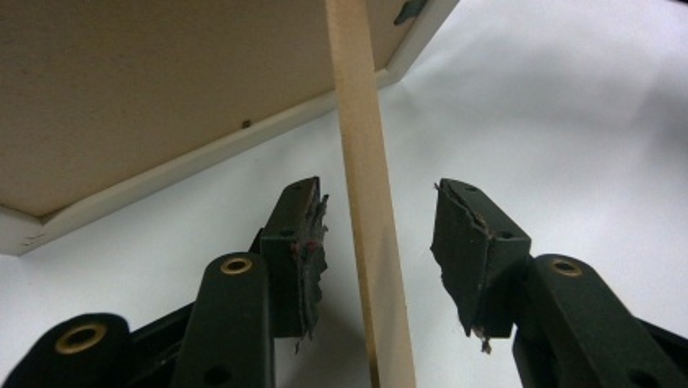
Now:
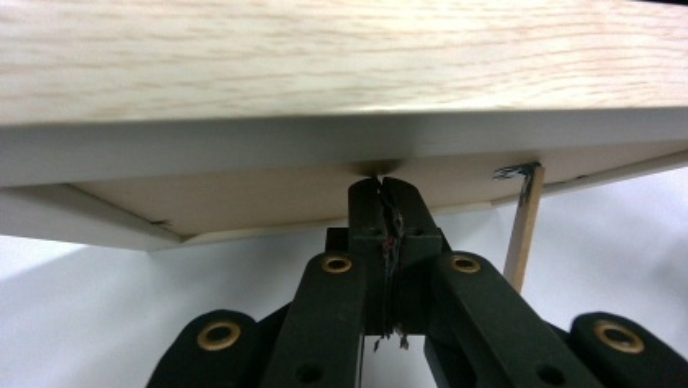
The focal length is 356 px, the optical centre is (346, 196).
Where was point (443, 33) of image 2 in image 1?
out of view
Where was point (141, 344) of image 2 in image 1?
[28, 312]
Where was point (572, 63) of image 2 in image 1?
out of view
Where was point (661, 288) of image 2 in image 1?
[601, 120]
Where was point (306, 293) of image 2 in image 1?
on the gripper
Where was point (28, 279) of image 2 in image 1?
out of view
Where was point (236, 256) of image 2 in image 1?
[128, 201]
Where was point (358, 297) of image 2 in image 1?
on the gripper
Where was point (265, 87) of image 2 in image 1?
out of view
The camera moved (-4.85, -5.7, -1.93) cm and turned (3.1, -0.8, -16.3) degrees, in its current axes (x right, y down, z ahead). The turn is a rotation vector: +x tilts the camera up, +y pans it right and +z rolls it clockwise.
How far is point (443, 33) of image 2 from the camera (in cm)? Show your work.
Match in image 1: out of view, so can't triangulate
Estimated depth ≈ 5.8 cm
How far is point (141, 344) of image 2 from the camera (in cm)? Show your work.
Match in image 1: (28, 312)
Lens distortion: small
With the camera's turn undone = (28, 312) rotated by (-3.1, 0.8, 16.3) degrees = (11, 238)
Shift in x = 11 − 141 = -130 px
Pixels from centre = 11 − 346 = -335 px
Depth = (focal length × move right − pixels from centre × move ahead) / shift = (356 × (-4.85) − (-335) × (-1.93)) / (-130) = (-1726.6 − 646.55) / (-130) = -2373.15 / (-130) = 18.3 cm
